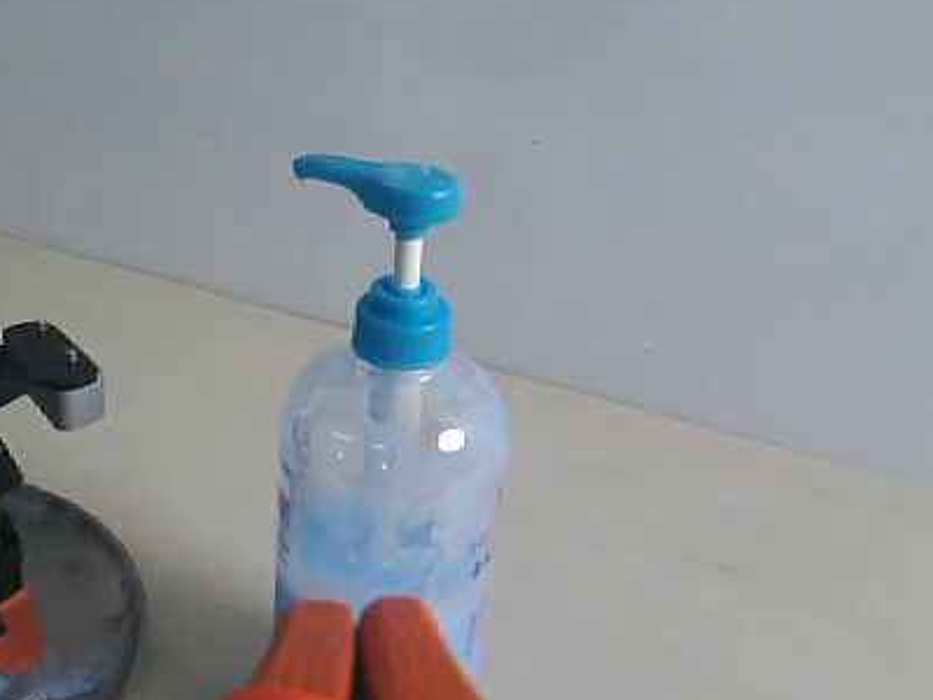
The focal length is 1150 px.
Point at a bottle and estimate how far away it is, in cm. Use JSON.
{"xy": [388, 463], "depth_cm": 40.6}
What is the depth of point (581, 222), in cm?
72.1
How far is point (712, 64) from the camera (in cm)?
64.1
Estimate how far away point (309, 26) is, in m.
0.740
